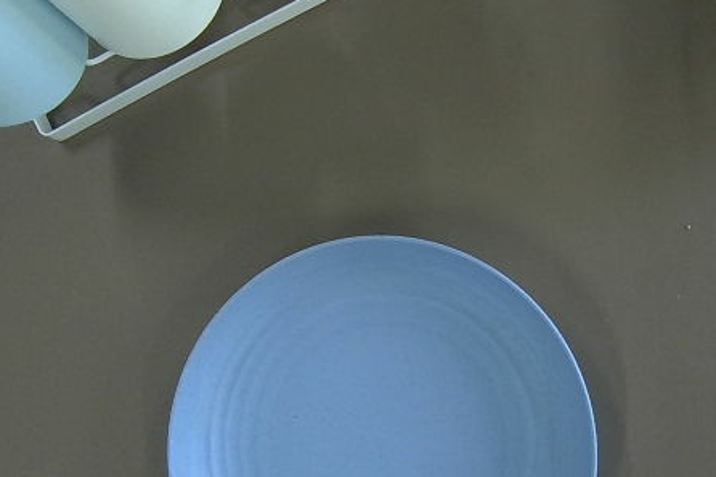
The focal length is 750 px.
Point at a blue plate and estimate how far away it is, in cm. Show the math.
Location: (384, 432)
Edges: (169, 440), (594, 440)
Span in pixels = 594 - 169 = 425 px
Actual span ~ 22.4 cm
Depth = focal length * actual span / span in pixels = 750 * 22.4 / 425 = 39.5 cm
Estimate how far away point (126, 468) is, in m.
0.425
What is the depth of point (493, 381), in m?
0.408
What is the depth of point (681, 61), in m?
0.414
